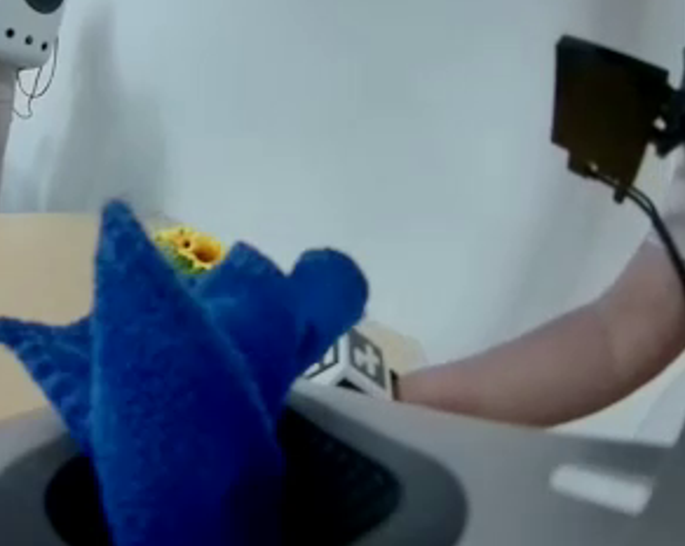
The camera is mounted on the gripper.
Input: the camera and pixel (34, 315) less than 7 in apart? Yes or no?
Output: no
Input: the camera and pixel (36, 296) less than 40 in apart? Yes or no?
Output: yes
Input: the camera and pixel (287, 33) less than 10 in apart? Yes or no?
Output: no
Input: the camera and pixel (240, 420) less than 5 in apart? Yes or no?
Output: yes
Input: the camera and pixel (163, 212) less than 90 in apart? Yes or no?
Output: yes
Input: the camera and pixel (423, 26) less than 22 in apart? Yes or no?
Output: no
